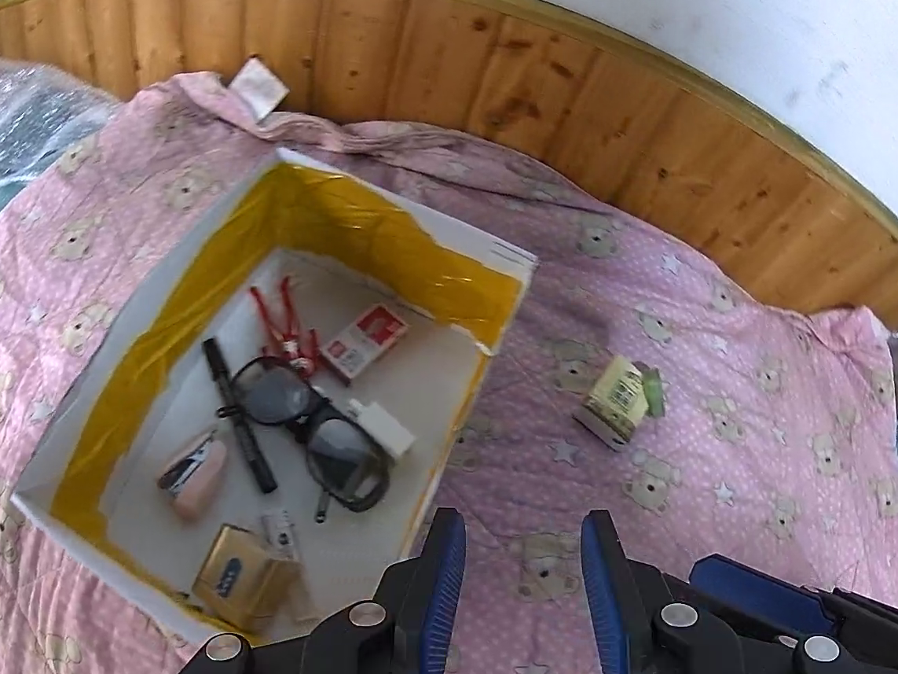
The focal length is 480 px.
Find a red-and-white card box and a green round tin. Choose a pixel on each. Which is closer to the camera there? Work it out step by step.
Red-and-white card box: at (368, 341), depth ≈ 37.5 cm
Green round tin: at (653, 390), depth ≈ 43.8 cm
Comparison: 37.5 < 43.8
Closer to the camera: red-and-white card box
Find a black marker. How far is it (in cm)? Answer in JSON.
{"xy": [239, 416], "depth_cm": 31.6}
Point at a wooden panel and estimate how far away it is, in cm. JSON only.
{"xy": [522, 78], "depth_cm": 39.8}
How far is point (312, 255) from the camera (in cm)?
39.2
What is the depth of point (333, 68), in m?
0.392
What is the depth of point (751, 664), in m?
0.068
